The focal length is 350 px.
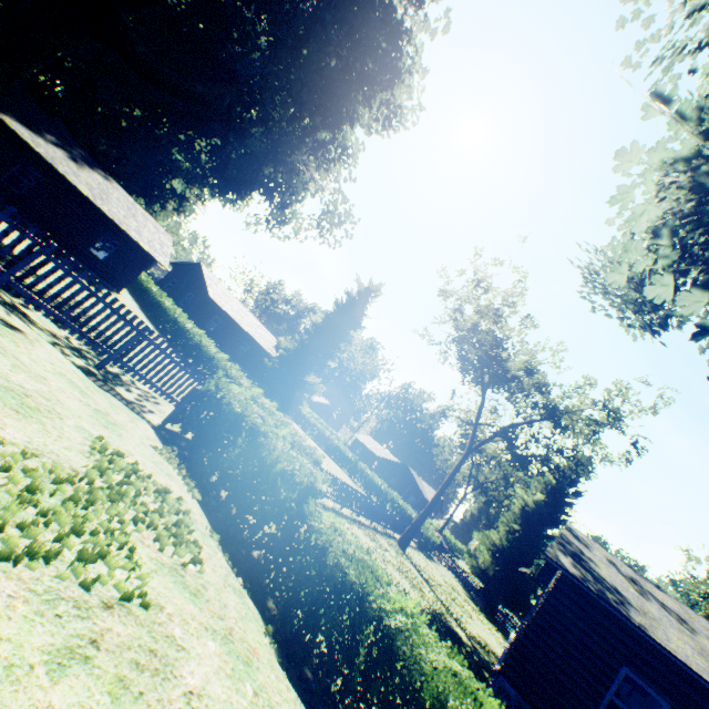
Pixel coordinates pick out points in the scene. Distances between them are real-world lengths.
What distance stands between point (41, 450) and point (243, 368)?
40584 mm

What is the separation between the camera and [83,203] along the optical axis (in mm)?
22094

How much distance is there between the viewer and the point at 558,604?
10.5 metres

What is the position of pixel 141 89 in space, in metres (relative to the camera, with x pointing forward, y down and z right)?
(20.09, -15.04, -12.09)

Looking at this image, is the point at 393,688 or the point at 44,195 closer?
the point at 393,688

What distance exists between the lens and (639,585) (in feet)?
40.2

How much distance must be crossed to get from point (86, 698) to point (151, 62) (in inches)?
867

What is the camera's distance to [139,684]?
186 cm

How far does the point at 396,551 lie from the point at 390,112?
23183mm

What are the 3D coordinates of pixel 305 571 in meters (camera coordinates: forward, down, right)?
(6.20, 3.79, -0.86)

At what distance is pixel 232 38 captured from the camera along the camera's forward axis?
18516 mm

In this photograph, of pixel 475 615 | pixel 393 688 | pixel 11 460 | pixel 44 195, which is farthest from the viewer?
pixel 475 615

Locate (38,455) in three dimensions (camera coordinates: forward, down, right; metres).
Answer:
(2.88, 0.82, -2.57)

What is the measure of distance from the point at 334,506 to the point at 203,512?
1339 centimetres

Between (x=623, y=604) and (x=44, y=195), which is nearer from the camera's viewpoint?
(x=623, y=604)

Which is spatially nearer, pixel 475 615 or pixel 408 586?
pixel 408 586

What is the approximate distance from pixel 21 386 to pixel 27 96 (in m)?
30.1

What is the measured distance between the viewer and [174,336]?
81.8 ft

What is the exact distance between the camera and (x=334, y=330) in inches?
1709

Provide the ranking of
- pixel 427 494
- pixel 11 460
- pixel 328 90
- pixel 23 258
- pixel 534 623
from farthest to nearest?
pixel 427 494 → pixel 328 90 → pixel 534 623 → pixel 23 258 → pixel 11 460

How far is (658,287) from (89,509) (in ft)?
30.3

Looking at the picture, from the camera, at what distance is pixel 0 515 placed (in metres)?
2.07

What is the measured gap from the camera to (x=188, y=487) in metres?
6.64
